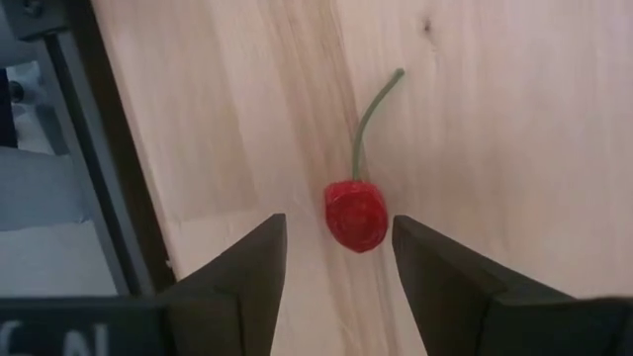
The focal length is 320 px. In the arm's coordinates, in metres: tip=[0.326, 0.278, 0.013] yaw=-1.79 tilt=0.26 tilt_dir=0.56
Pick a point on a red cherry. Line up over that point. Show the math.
Red cherry: pixel (357, 215)
Where the gripper would land: (346, 228)
Gap right in the image ≈ 0.003 m
Gap up in the image ≈ 0.005 m
Image right, in the arm's axes = (cos(yaw), sin(yaw)) = (cos(-1.79), sin(-1.79)) = (-0.217, -0.976)
Image up, in the arm's axes = (-sin(yaw), cos(yaw)) = (0.976, -0.217)
Move = gap right × image right + gap up × image up = 0.003 × (-0.217, -0.976) + 0.005 × (0.976, -0.217) = (0.004, -0.004) m
Goal = tip + move = (0.326, 0.278) + (0.004, -0.004) = (0.330, 0.274) m
Length of the move = √(0.004² + (-0.004)²) = 0.006 m
Lined up before the move (within 0.02 m)? 0.006 < 0.02, so yes
